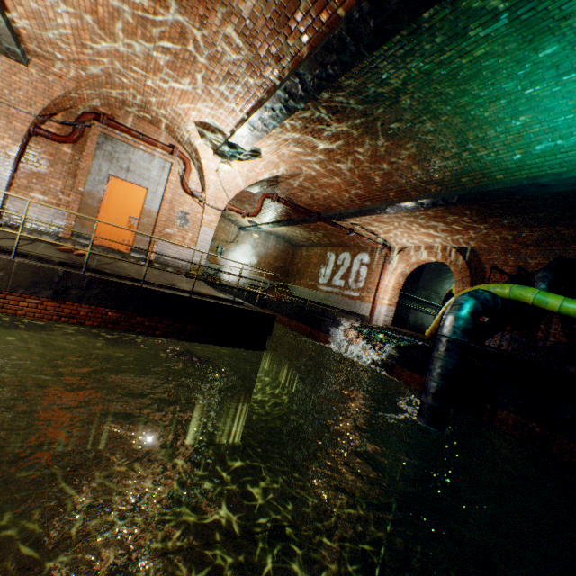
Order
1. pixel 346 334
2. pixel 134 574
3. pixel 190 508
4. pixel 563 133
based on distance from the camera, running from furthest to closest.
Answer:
pixel 346 334 > pixel 190 508 > pixel 134 574 > pixel 563 133

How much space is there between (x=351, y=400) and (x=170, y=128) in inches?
473

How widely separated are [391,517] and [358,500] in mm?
3044

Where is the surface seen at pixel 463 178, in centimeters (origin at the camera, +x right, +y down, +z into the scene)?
(418, -260, 684)

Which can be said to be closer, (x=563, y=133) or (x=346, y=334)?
(x=563, y=133)

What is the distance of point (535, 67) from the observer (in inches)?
159

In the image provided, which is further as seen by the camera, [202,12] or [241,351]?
[241,351]

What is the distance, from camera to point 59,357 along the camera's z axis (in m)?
6.70

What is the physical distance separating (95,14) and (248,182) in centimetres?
529

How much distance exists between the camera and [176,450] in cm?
812

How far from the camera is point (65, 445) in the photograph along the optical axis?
6.96m

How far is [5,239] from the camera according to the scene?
23.7ft

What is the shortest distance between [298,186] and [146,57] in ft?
19.6

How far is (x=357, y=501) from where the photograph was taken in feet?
29.6

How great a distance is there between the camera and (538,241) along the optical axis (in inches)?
370

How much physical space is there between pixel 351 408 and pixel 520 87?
36.9 feet

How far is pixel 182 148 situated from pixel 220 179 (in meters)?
1.59

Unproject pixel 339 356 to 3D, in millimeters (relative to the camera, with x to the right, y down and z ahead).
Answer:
(2357, 3136, 13117)

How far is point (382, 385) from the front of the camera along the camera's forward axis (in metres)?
10.9

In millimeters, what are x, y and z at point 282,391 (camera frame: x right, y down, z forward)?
(-319, 5662, 15688)

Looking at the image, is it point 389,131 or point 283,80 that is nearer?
point 283,80

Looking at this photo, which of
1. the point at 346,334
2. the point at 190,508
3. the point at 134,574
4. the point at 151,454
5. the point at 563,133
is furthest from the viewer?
the point at 346,334

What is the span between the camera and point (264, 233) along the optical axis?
22.1 meters
